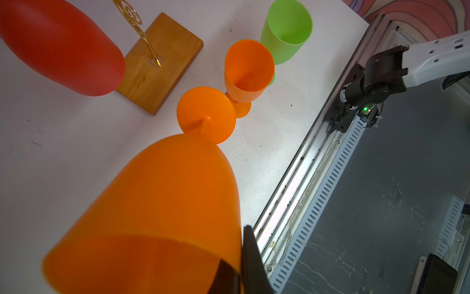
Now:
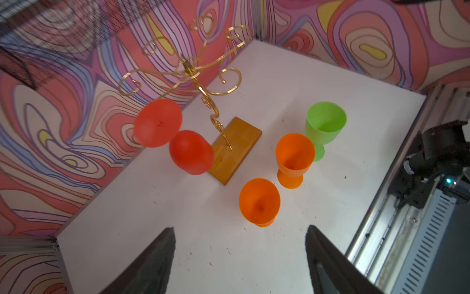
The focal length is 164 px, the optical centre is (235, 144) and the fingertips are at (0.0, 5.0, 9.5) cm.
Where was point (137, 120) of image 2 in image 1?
out of view
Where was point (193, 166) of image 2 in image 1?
[79, 77]
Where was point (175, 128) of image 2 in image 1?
out of view
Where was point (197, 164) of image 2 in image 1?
[89, 75]
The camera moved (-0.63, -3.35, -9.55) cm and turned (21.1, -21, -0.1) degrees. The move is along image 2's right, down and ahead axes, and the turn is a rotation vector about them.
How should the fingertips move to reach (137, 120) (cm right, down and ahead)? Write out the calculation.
In image 1: out of view, so can't triangulate
Estimated depth ≈ 25.1 cm
Right of the camera ≈ -15.1 cm
Down from the camera ≈ -3.5 cm
From the fingertips = (right, down, depth) − fingertips = (-15.1, -3.5, 25.1) − (0.0, 5.0, 9.5) = (-15.1, -8.5, 15.6) cm
Between the fingers? no
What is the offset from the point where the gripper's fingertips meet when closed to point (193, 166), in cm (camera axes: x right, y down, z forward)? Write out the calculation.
In image 1: (79, 77)
Lens distortion: small, but non-square pixels can throw off triangulation
Estimated depth ≈ 34.2 cm
Right of the camera ≈ -8.8 cm
Down from the camera ≈ 4.2 cm
From the fingertips = (right, down, depth) − fingertips = (-8.8, 4.2, 34.2) − (0.0, 5.0, 9.5) = (-8.8, -0.8, 24.7) cm
Between the fingers? no
